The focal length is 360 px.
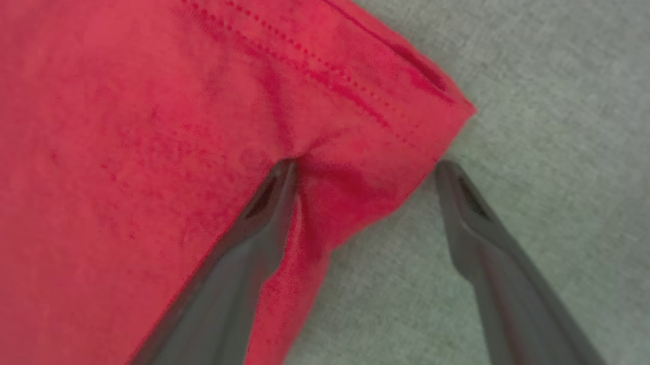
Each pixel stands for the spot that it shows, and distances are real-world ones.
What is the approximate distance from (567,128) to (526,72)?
0.060 feet

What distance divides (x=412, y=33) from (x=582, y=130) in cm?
4.9

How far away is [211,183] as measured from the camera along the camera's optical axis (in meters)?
0.098

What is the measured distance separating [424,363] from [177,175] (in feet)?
0.278

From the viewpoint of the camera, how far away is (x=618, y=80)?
0.078 m

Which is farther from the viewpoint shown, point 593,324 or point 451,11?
point 593,324

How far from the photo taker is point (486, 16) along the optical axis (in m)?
0.074

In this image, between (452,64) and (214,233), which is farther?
(214,233)

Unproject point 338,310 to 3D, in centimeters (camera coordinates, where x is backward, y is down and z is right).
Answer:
(-9.5, 3.3, 0.4)

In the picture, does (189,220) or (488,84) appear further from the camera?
(189,220)

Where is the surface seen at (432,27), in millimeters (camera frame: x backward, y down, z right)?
(-75, -35, 24)

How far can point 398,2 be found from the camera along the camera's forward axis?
7.4 centimetres

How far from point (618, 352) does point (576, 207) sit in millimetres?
53

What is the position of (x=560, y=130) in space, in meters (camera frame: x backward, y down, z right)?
(-0.081, -0.013, 0.058)

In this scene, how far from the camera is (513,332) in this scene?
62 millimetres

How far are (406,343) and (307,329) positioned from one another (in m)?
0.027

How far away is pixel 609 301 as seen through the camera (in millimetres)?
95

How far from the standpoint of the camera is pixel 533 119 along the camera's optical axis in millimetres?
80

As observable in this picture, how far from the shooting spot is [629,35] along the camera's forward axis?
0.245 ft

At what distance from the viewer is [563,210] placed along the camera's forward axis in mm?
87
